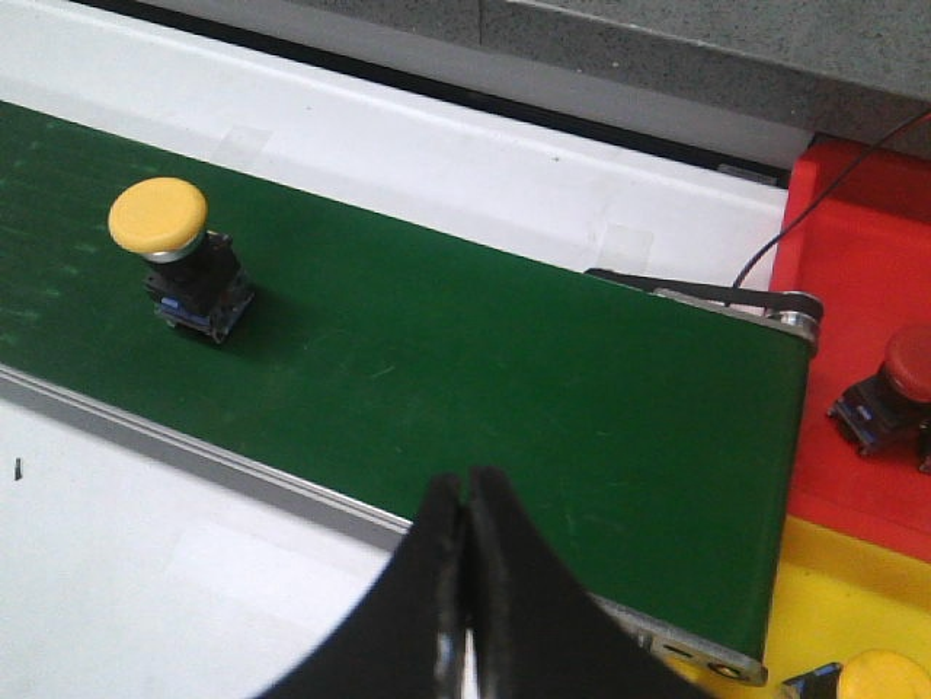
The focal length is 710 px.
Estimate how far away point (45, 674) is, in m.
0.333
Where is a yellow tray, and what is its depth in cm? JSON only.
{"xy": [851, 596], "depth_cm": 34.2}
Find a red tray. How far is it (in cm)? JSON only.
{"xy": [858, 254], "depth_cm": 44.4}
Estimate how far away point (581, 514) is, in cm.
29.8
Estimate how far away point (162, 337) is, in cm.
34.5
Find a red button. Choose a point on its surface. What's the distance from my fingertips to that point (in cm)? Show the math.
Where the fingertips would meet: at (478, 529), depth ~ 11.7 cm
Red button: at (909, 345), depth ~ 32.6 cm
Forward = object depth - fingertip depth = 32.6 - 11.7 = 20.9 cm
Right of the fingertips ~ 20.0 cm
Down from the fingertips ~ -2.6 cm
Distance = sqrt(forward**2 + right**2 + down**2) = sqrt(20.9**2 + 20.0**2 + (-2.6)**2) = 29.0 cm
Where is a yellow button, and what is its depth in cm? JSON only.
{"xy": [160, 214], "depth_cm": 28.4}
